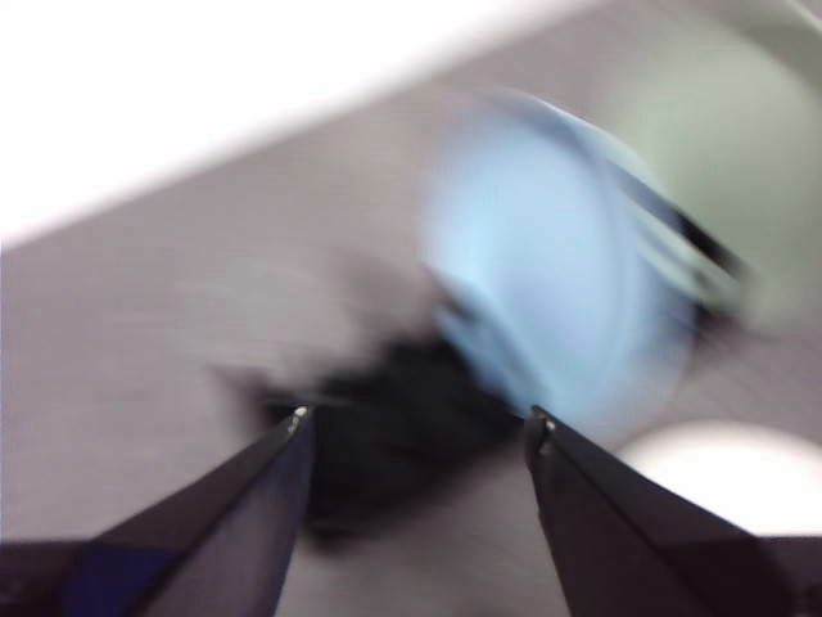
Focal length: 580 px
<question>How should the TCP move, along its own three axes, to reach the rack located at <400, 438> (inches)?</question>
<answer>0.7 in left, 6.8 in down and 10.6 in forward.</answer>
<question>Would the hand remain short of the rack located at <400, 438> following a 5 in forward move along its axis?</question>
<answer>Yes.</answer>
